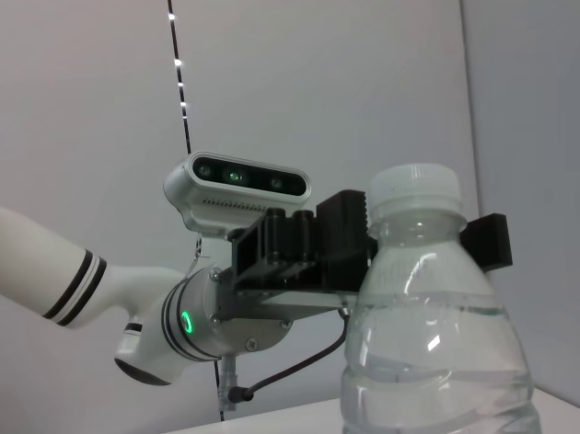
Question: Out of pixel (x=105, y=236) and pixel (x=15, y=279), which one is the farther away?
Answer: Pixel (x=105, y=236)

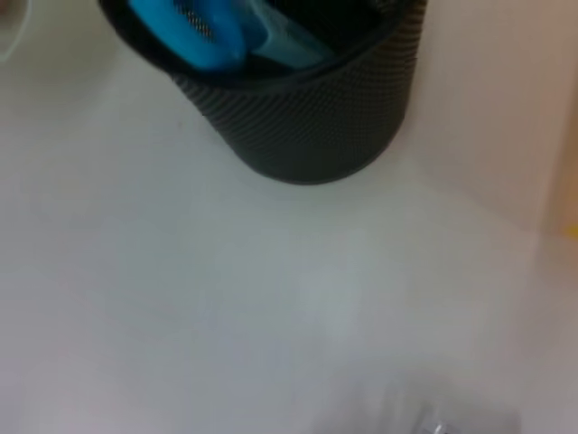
Question: Out of pixel (x=289, y=34) and pixel (x=188, y=220), which one is the farther away?
Answer: Pixel (x=188, y=220)

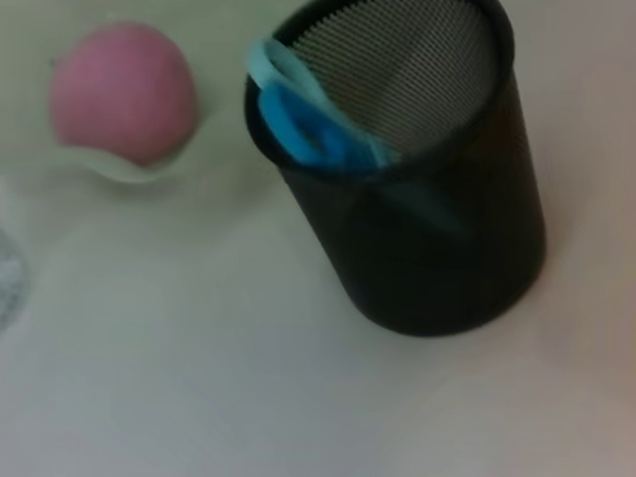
Question: Out of pixel (x=236, y=10) and pixel (x=150, y=422), which one is the farther away?
Answer: Pixel (x=236, y=10)

